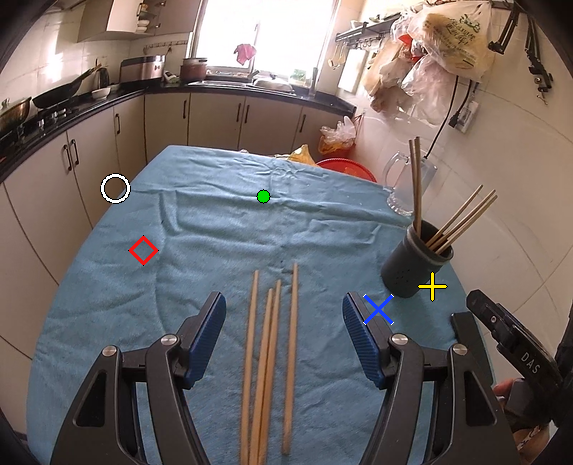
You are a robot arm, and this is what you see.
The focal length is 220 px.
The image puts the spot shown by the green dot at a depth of 16.0 inches.
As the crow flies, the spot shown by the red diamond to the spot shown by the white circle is 47.1 inches.
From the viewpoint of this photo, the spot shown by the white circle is 40.6 inches away.
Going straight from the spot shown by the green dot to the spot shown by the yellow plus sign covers 14.3 inches.
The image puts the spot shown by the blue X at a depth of 11.0 inches.
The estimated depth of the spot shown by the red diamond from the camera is 10.0 inches.
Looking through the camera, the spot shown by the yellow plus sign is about 13.2 inches away.
